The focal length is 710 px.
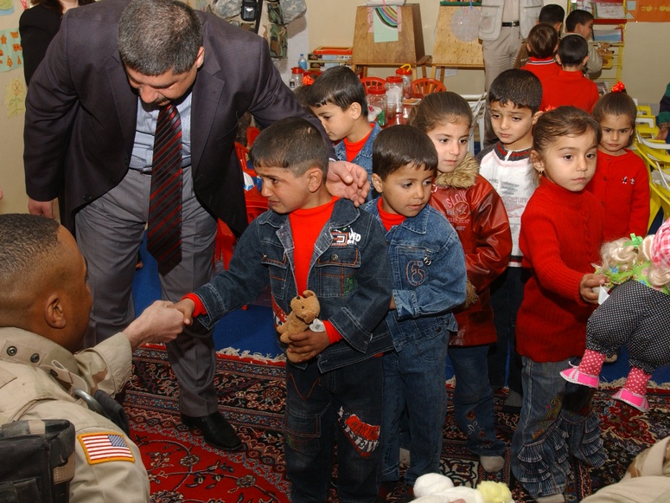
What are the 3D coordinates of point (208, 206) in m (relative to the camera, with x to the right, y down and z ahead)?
(-0.49, -0.18, 2.78)

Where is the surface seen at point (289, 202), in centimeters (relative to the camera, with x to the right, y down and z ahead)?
(-14, -16, 224)

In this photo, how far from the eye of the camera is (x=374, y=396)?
2.38 m

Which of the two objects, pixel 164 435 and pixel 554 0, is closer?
pixel 164 435

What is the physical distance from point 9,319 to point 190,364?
5.32 ft

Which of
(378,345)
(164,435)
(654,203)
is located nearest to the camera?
(378,345)

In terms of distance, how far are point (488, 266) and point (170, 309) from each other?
1.16m

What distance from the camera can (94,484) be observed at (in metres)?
1.31

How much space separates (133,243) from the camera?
2923 millimetres

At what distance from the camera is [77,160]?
9.11 feet

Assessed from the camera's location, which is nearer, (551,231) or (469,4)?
(551,231)

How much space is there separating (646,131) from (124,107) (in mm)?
5081

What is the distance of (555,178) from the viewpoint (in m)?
2.53

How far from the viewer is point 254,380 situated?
3.68 m

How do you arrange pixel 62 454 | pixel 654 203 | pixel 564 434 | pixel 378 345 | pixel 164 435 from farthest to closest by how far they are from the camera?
pixel 654 203 > pixel 164 435 > pixel 564 434 > pixel 378 345 > pixel 62 454

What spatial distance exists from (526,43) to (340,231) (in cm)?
367

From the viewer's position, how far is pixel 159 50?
7.32 ft

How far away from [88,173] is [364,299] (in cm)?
125

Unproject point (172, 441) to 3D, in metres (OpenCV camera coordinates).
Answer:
(-0.74, 0.86, 3.22)

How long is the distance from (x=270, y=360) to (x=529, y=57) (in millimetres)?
3075

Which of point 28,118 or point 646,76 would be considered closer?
point 28,118

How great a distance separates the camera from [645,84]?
30.7ft

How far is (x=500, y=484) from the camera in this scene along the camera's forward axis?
1.39 m
